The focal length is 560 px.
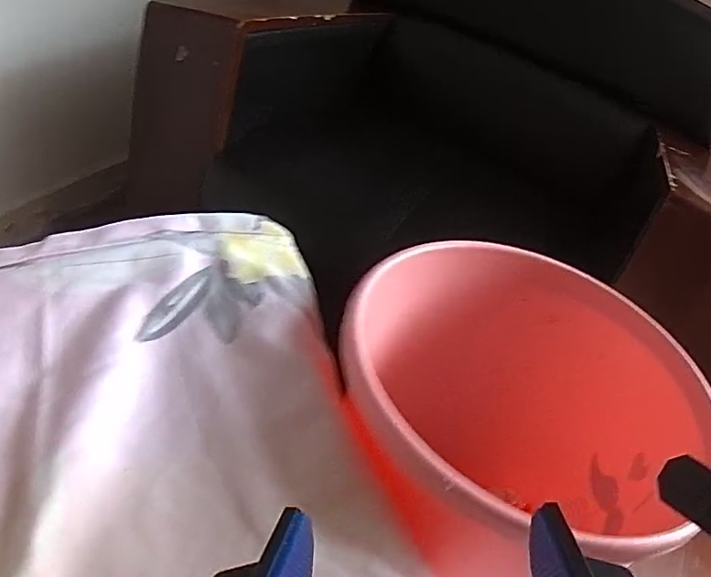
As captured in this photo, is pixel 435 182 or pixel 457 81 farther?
pixel 457 81

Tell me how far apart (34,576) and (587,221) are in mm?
928

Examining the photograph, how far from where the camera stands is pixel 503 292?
370 millimetres

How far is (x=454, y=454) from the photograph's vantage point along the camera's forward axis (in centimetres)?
43.8

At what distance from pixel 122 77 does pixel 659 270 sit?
3.744 ft

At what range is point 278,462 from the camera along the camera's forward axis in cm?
22.6

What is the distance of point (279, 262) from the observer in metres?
0.33

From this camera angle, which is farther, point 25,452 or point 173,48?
point 173,48

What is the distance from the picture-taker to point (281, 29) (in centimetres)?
73.8

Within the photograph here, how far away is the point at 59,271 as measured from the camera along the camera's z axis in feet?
0.92

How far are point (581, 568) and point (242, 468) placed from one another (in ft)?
0.55

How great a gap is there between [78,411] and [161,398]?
4.1 cm

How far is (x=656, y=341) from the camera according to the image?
32.9 centimetres

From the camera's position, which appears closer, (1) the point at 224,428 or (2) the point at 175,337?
(1) the point at 224,428

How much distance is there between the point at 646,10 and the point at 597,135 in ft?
0.96

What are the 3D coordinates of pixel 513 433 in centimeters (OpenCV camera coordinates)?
(12.2, 11.1, 41.4)

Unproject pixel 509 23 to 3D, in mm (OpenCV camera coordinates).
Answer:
(278, -527, 985)

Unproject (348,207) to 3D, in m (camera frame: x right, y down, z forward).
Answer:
(-0.010, -0.104, 0.717)

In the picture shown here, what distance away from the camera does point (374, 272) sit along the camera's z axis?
0.978 ft

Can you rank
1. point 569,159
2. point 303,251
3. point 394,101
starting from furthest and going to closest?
point 394,101 → point 569,159 → point 303,251

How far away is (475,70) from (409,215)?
435 mm

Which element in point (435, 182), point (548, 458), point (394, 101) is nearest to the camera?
point (548, 458)

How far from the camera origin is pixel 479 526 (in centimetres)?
19.7
